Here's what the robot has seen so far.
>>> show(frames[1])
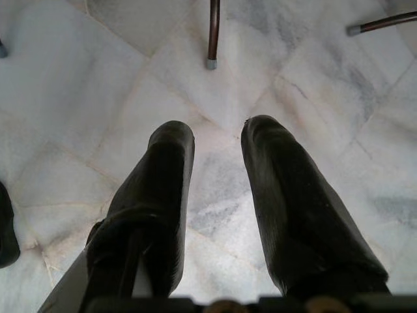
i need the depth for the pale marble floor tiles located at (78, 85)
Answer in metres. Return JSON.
{"value_m": 0.605}
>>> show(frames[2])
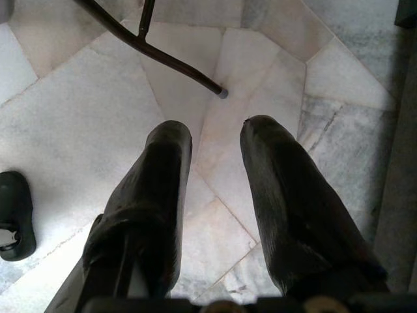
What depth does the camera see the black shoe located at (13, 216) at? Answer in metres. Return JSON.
{"value_m": 0.546}
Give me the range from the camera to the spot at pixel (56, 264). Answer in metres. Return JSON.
{"value_m": 0.603}
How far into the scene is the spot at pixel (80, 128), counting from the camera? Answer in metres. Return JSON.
{"value_m": 0.607}
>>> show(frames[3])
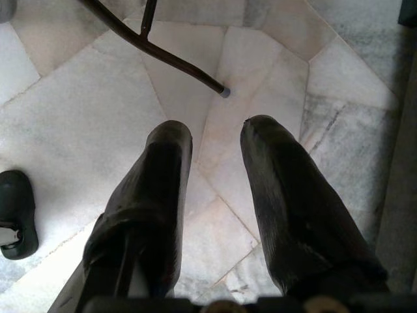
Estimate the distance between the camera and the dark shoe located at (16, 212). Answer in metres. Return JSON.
{"value_m": 0.550}
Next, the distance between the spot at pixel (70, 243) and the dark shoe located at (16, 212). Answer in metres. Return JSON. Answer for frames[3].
{"value_m": 0.133}
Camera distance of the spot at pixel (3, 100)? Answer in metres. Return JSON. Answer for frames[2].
{"value_m": 0.583}
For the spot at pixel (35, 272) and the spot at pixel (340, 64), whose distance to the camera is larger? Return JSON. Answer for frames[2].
{"value": "spot at pixel (340, 64)"}
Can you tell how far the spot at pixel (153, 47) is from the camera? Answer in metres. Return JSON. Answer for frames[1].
{"value_m": 0.630}
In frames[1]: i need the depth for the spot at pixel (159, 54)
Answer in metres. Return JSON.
{"value_m": 0.632}
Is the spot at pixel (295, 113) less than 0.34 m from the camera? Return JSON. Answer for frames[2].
{"value": false}
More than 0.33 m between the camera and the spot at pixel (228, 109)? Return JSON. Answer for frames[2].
{"value": true}
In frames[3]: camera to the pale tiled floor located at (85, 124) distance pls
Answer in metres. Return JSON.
{"value_m": 0.609}
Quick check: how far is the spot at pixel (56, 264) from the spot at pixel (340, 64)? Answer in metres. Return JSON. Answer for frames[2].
{"value_m": 0.866}
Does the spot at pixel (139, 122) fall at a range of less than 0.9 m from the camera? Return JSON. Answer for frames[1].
{"value": true}
